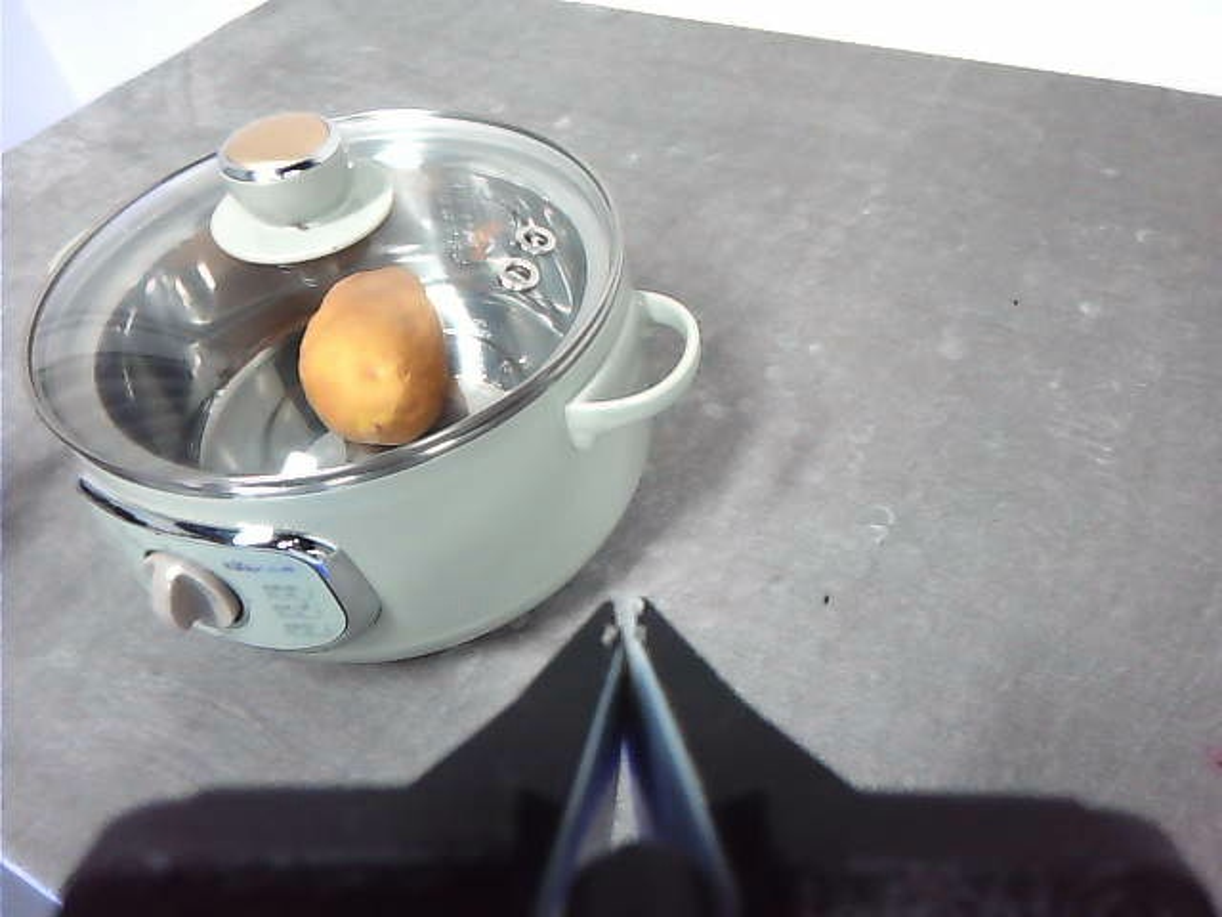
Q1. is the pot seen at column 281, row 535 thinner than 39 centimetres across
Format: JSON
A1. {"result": true}

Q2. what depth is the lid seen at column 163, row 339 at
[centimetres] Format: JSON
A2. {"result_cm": 39.9}

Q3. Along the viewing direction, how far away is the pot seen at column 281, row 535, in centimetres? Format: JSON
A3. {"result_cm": 29.5}

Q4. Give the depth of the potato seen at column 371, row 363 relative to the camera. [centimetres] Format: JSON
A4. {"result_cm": 37.3}

